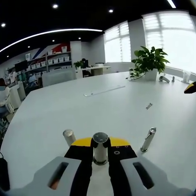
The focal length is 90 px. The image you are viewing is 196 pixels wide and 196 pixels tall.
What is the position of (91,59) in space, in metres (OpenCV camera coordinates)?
(-0.447, -2.519, 5.322)

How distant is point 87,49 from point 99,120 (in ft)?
19.076

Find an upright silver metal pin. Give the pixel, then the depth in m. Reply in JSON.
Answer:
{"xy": [100, 152], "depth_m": 0.102}

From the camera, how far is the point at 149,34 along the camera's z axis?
1.764 metres

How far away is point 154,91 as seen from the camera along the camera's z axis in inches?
18.20

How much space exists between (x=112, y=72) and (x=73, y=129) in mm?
3893

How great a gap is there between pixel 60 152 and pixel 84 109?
0.658 feet

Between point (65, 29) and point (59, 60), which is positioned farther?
point (59, 60)

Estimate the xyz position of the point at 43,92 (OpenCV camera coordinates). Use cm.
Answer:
(-48.0, -5.4, 64.8)

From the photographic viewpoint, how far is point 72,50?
4571 millimetres

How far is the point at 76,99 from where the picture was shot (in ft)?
1.418

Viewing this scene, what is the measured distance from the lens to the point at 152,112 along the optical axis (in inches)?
10.71

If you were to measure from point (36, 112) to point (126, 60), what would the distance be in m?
3.383

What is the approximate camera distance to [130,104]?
34.8cm

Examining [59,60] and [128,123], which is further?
[59,60]

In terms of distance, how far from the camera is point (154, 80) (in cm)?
75.5

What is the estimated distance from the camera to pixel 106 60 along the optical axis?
4107mm
